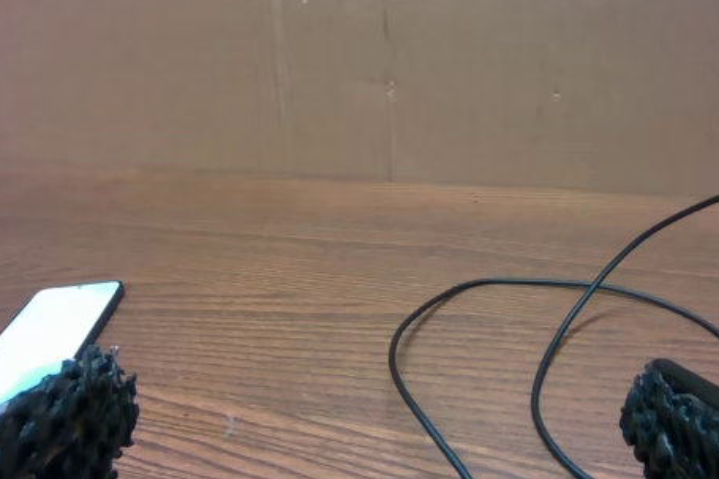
remaining stroke from the jaw tips to the phone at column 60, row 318 (cm) = 26.0
the phone left or right of hand = left
